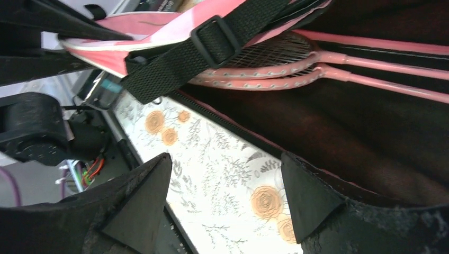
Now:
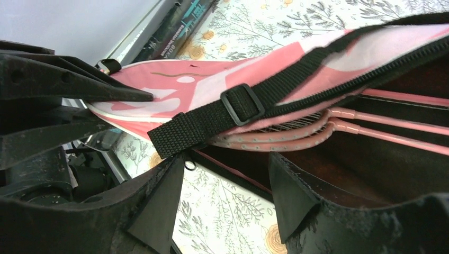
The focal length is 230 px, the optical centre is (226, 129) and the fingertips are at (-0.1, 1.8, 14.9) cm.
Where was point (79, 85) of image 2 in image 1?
[46, 16]
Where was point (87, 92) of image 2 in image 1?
[57, 25]
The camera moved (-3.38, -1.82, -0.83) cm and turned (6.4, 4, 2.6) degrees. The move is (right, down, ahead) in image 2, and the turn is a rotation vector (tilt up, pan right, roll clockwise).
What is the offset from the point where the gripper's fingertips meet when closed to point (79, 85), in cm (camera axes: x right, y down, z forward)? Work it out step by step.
Match in image 1: (46, 16)
Lens distortion: small
Corrected for the turn = (46, 16) rotated by (-6.4, -4, -2.6) degrees = (23, 49)
Shift in x = 23 - 79 = -56 px
Pixels from centre = 23 - 226 = -203 px
Depth = (focal length · move right - pixels from centre · move ahead) / shift = (230 · (-3.38) - (-203) · (-0.83)) / (-56) = (-777.4 - 168.49) / (-56) = -945.89 / (-56) = 16.9 cm
Right of the camera = (x - centre x) · depth / focal length = (79 - 226) · 16.9 / 230 = -10.8 cm
Down from the camera = (y - centre y) · depth / focal length = (85 - 129) · 16.9 / 230 = -3.2 cm
From the fingertips = (right, down, depth) - fingertips = (-10.8, -3.2, 16.9) - (-0.1, 1.8, 14.9) = (-10.7, -5.0, 2.0) cm
Would closing now pinch that exact spot? no
